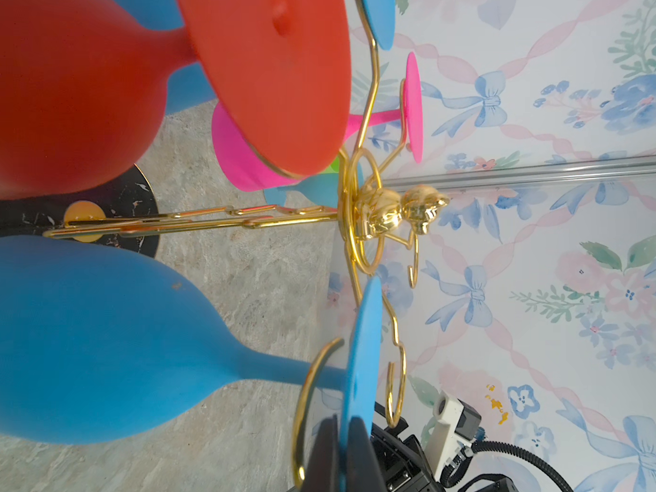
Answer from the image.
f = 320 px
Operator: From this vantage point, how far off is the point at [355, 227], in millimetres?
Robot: 177 mm.
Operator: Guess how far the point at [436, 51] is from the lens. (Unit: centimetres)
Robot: 53.8 cm.
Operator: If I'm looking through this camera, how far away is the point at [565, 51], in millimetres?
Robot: 505 mm.
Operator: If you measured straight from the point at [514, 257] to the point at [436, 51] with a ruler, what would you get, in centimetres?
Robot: 48.0 cm.
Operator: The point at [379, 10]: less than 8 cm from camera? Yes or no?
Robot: No.
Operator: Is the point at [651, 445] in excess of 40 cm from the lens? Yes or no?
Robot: Yes.
